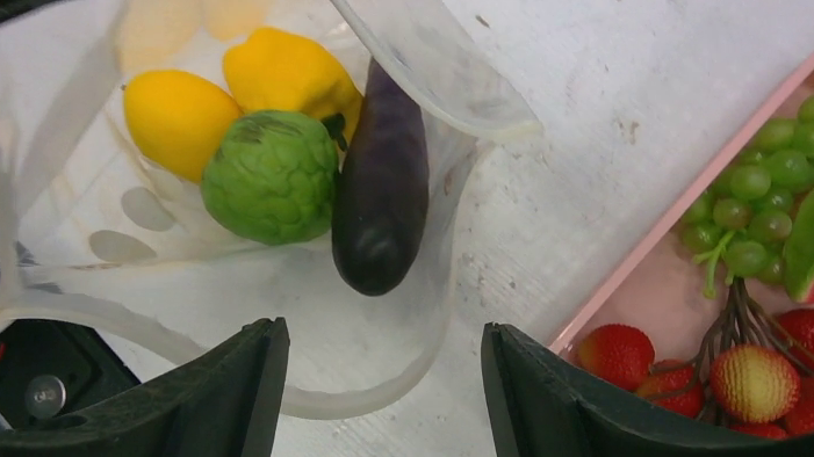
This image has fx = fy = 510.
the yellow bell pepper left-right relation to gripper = Left.
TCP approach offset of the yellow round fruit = 18 centimetres.
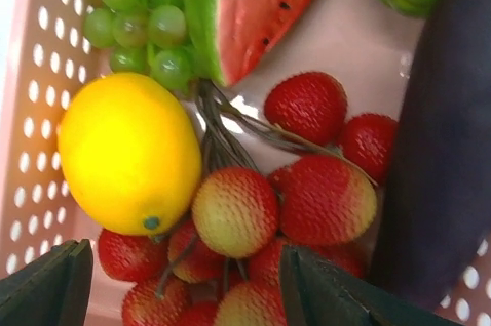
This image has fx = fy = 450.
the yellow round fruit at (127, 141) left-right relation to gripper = Left.
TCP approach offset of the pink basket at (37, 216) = 4 centimetres.
